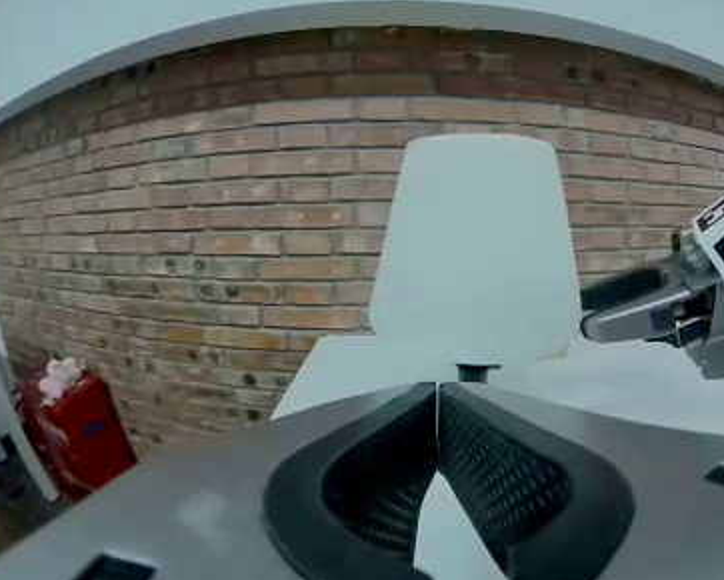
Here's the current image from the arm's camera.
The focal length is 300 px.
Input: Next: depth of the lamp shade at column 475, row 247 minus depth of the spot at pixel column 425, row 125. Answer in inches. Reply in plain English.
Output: Just about -14.5 inches.
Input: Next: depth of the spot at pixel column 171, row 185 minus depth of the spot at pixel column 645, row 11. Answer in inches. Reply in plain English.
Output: Just about 16.3 inches.
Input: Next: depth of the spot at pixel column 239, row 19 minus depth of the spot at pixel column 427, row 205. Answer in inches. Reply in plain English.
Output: Just about 9.3 inches.
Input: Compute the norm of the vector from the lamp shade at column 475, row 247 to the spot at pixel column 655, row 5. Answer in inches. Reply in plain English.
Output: roughly 30.6 inches
